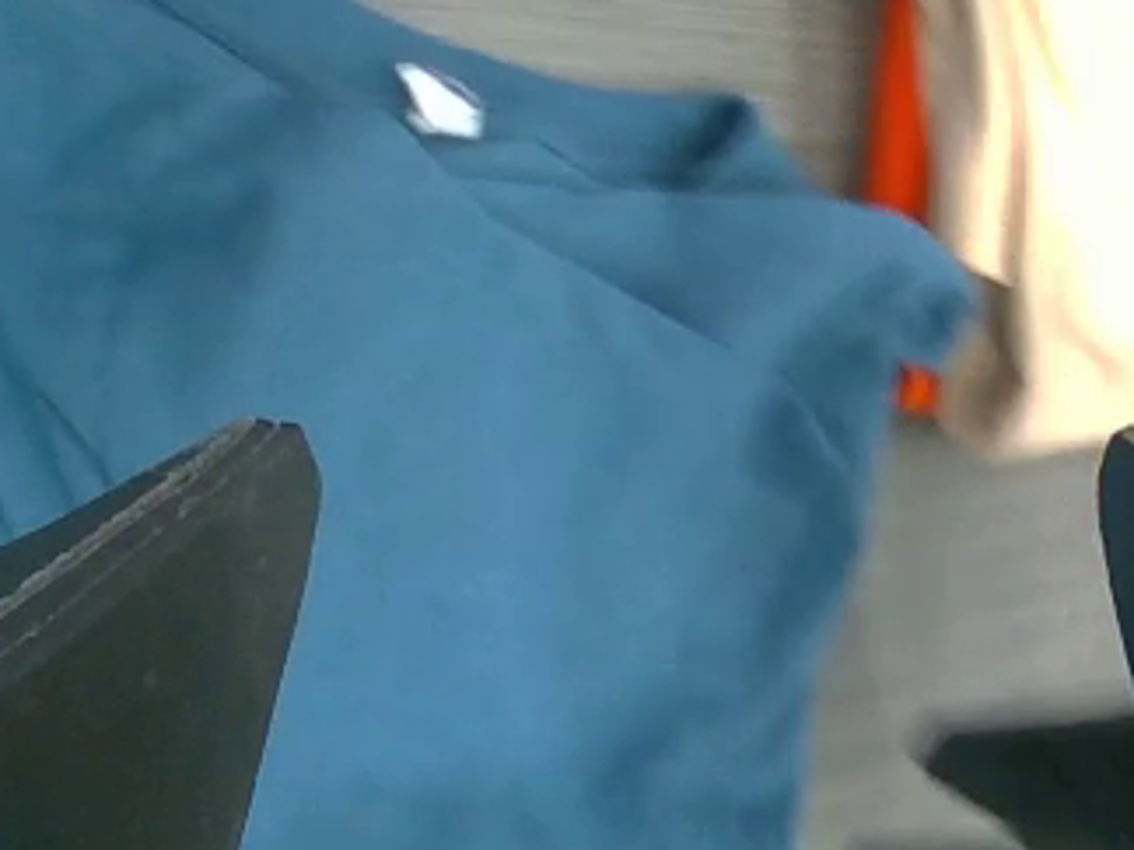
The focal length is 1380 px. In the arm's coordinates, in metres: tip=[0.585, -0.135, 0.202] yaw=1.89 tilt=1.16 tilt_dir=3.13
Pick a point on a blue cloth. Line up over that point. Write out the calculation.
Blue cloth: at (96, 194)
Where the gripper would land: (211, 481)
Offset right in the image ≈ -0.029 m
Offset up in the image ≈ 0.056 m
Image right, in the arm's axes = (cos(yaw), sin(yaw)) = (cos(1.89), sin(1.89)) = (-0.314, 0.949)
Image up, in the arm's axes = (-sin(yaw), cos(yaw)) = (-0.949, -0.314)
Move = offset right × image right + offset up × image up = -0.029 × (-0.314, 0.949) + 0.056 × (-0.949, -0.314) = (-0.044, -0.045) m
Target = tip + move = (0.585, -0.135) + (-0.044, -0.045) = (0.541, -0.180) m
Length of the move = √((-0.044)² + (-0.045)²) = 0.063 m
Lined up before moving (within 0.02 m)? 0.063 ≥ 0.02, so no
